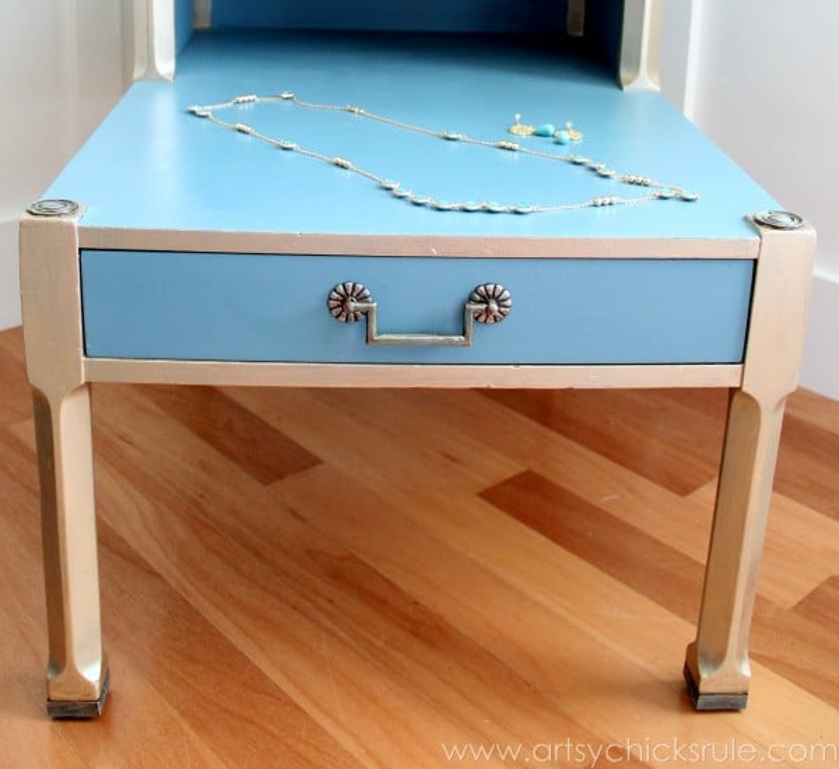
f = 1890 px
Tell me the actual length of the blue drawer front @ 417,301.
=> approx. 43 centimetres
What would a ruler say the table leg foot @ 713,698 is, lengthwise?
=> approx. 5 centimetres
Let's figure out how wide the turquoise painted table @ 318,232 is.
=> approx. 52 centimetres
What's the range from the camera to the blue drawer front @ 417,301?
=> approx. 124 centimetres
